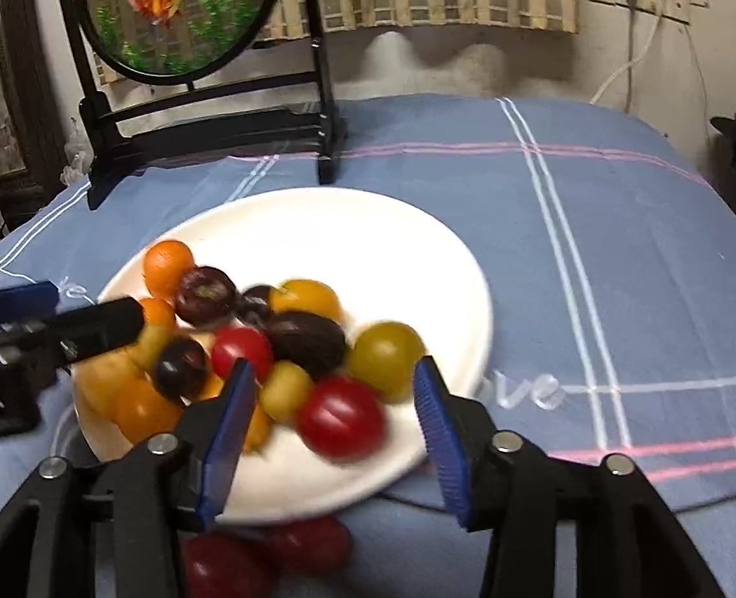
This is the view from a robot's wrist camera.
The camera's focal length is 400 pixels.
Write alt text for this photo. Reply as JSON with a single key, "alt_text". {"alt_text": "Gripper jaws reaching toward a plate of small, colorful fruits and vegetables on a blue cloth."}
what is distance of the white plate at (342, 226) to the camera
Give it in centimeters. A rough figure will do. 30 cm
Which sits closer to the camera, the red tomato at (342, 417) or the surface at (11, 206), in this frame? the red tomato at (342, 417)
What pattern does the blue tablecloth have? White and pink stripes, plus white lettering
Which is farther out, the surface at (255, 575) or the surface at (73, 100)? the surface at (73, 100)
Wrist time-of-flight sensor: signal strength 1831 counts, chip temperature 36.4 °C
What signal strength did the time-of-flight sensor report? 1831 counts
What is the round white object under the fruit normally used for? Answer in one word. Serving
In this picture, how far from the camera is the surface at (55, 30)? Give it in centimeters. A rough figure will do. 88 cm
